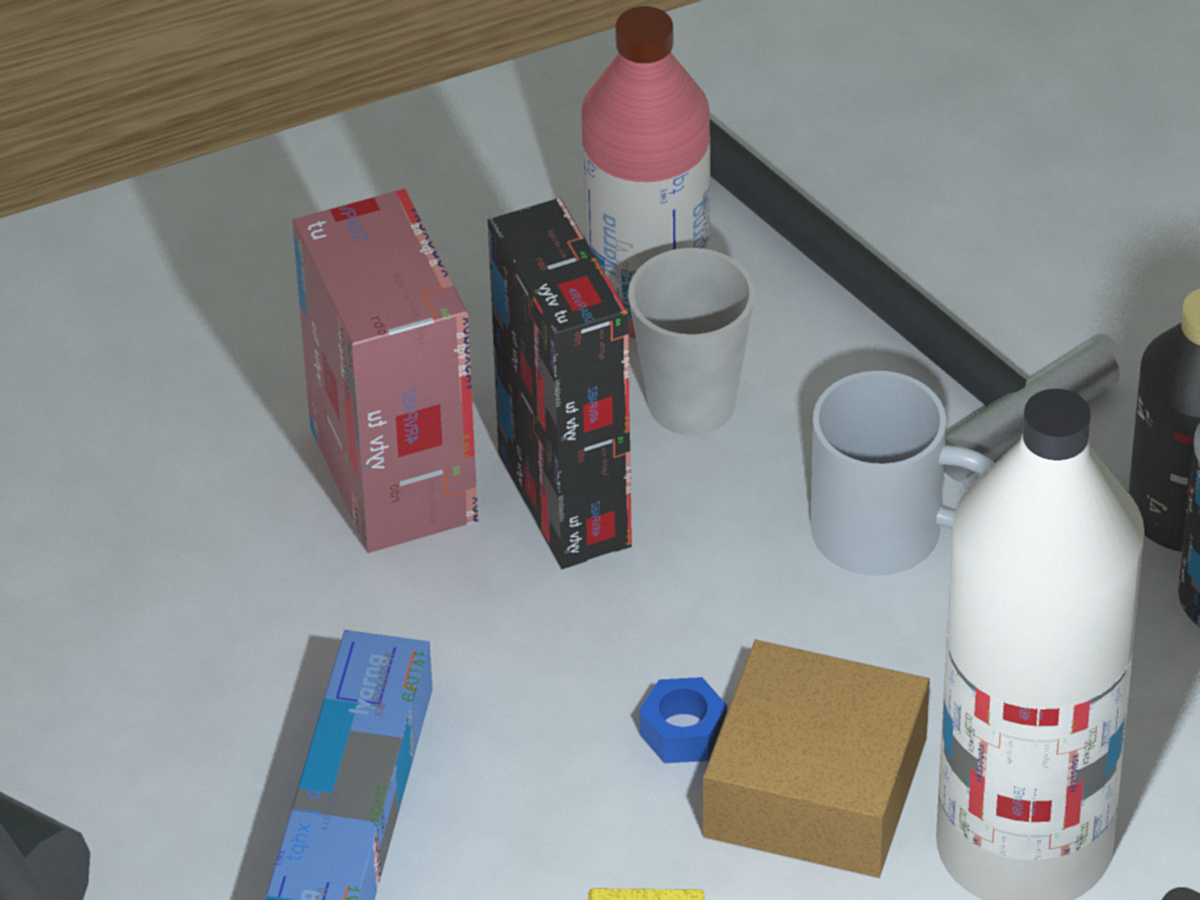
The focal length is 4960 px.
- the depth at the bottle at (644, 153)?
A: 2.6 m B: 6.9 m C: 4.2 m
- A
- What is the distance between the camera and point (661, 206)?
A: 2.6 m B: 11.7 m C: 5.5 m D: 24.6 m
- A
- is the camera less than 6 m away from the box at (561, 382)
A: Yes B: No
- A
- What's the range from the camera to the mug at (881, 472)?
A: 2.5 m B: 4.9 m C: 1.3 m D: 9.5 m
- A
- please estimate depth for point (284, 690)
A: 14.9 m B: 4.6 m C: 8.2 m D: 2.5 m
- D
